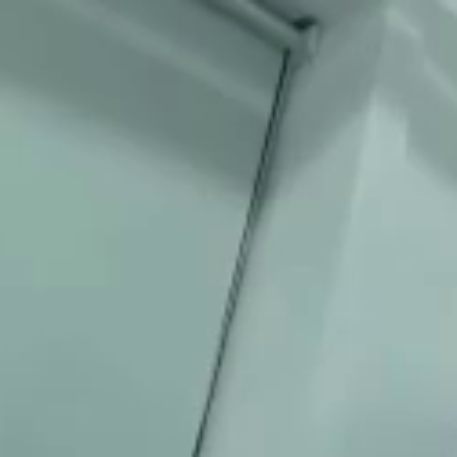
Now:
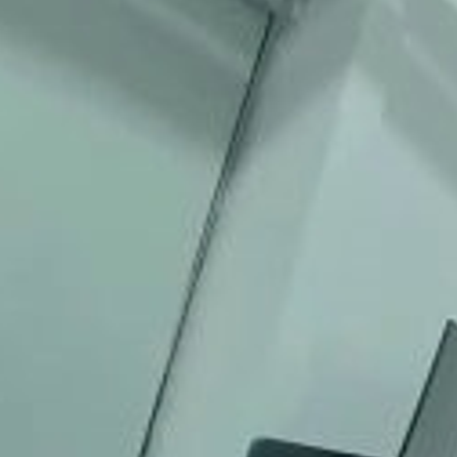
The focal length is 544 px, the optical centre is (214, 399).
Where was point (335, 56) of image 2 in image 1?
[355, 87]
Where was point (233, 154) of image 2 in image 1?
[259, 194]
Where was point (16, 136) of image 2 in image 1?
[42, 192]
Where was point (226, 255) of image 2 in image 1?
[259, 298]
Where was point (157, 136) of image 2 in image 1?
[183, 182]
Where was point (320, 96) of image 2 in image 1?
[344, 131]
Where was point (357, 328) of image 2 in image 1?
[395, 363]
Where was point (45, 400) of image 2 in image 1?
[85, 454]
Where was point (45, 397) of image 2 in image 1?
[85, 451]
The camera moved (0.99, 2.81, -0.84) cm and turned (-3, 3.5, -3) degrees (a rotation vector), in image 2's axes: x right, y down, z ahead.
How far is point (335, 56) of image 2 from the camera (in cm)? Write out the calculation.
In image 1: (355, 87)
Lens distortion: too large to triangulate
Depth ≈ 79.3 cm
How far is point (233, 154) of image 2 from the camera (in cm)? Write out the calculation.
In image 1: (259, 194)
Lens distortion: too large to triangulate
Depth ≈ 92.3 cm
